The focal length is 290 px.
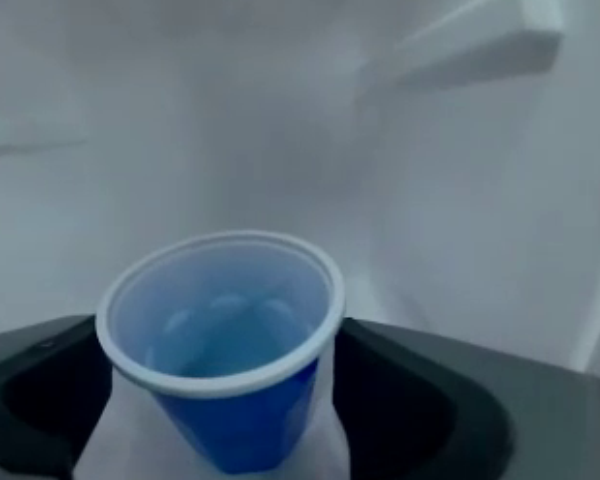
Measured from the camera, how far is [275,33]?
0.14 metres

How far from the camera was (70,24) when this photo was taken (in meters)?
0.12

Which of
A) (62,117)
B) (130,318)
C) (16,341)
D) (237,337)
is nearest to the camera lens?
(16,341)

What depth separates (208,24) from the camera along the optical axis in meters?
0.14

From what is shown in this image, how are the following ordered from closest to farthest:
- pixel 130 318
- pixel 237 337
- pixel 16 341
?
pixel 16 341
pixel 130 318
pixel 237 337

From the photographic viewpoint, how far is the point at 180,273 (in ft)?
0.31

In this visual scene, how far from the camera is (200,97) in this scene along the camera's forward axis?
0.509 ft

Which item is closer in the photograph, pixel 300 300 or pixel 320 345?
pixel 320 345

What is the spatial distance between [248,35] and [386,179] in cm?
12.4

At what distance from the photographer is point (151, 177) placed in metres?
0.17

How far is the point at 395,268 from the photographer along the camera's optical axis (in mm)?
207

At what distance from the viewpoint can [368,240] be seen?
20.4 cm

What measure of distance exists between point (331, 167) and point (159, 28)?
14.1cm

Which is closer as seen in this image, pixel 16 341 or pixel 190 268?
pixel 16 341

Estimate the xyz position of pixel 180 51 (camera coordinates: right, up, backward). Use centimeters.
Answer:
(-6.8, 11.4, -14.1)

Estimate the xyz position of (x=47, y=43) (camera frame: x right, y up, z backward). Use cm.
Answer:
(-15.8, 12.2, -11.2)

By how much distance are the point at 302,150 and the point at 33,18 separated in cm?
20.0

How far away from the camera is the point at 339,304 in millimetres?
79

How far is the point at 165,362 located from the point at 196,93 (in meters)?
0.15

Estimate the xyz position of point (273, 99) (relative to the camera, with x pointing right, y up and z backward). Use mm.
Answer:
(-13, 84, -162)

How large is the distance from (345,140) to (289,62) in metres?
0.06

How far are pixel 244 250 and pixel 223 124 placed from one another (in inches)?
4.07
